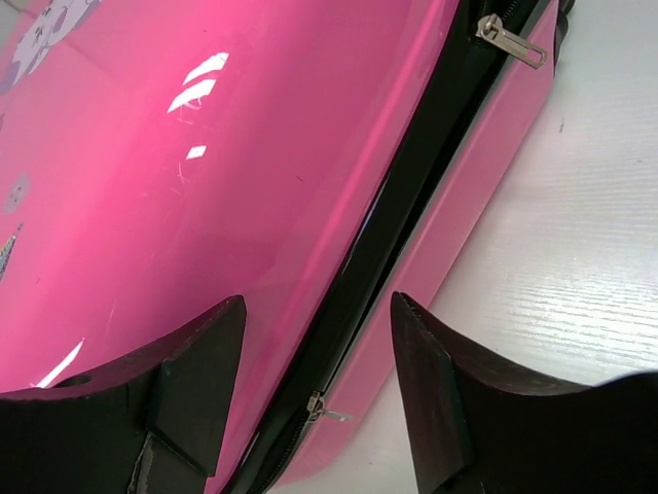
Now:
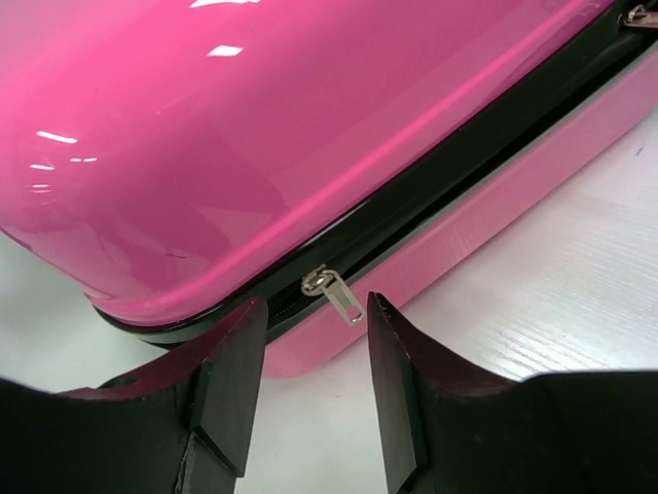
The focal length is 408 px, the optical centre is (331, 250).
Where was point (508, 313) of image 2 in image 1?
[497, 328]
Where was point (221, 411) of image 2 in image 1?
on the gripper
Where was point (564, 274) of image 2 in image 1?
[536, 271]
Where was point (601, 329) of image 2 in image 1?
[588, 316]
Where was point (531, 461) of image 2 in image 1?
on the gripper
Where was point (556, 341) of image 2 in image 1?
[551, 342]
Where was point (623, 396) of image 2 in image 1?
on the gripper
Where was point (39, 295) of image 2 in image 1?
hidden
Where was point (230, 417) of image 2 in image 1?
on the gripper
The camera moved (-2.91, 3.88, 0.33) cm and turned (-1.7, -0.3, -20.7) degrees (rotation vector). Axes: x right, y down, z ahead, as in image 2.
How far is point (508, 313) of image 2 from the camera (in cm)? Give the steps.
Match in image 1: (497, 328)
Lens distortion: small
Corrected for the turn = (497, 328) rotated by (1.7, 0.3, 20.7) degrees = (462, 370)
Disparity in y = 370 - 313 = 57 px
Pixels from centre = 370 - 250 = 120 px
Depth = (focal length * move down - pixels from centre * move ahead) / disparity = (408 * 3.88 - 120 * 0.33) / 57 = (1583.04 - 39.6) / 57 = 1543.44 / 57 = 27.1 cm
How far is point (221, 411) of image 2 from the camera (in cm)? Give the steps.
Match in image 1: it moves with the camera, so can't triangulate
Depth by eye ~ 9.2 cm
